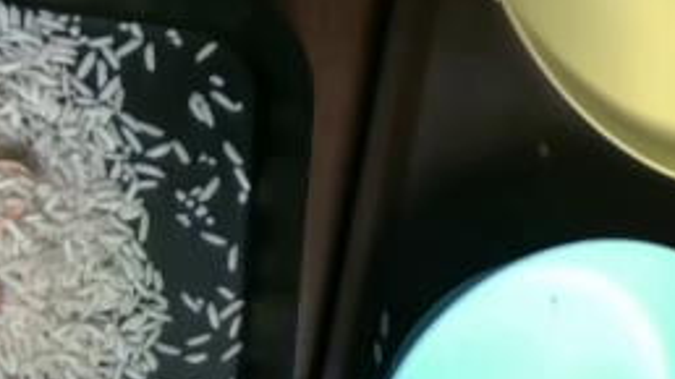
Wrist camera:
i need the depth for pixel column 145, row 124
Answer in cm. Roughly 22.5 cm from the viewpoint.
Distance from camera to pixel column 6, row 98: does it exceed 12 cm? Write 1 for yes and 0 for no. 1
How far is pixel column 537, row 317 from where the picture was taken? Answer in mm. 240 mm, roughly.
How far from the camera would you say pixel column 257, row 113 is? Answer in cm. 22.8 cm from the camera.
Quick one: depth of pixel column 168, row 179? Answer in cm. I'd estimate 22.6 cm.
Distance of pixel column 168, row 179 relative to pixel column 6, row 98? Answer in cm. Best guess: 3.9 cm.
